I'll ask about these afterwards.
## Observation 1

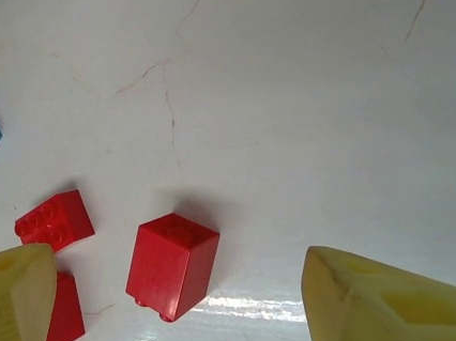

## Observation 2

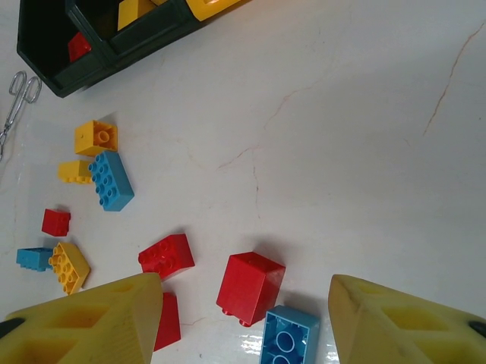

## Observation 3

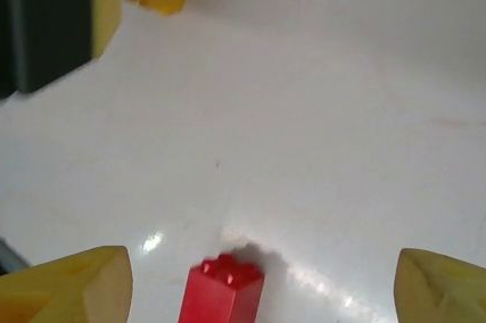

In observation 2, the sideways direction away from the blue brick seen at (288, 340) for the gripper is left.
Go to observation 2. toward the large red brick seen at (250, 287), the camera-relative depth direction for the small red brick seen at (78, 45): closer
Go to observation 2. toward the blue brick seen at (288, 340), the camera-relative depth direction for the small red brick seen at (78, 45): closer
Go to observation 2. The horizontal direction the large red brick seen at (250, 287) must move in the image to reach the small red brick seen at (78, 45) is left.
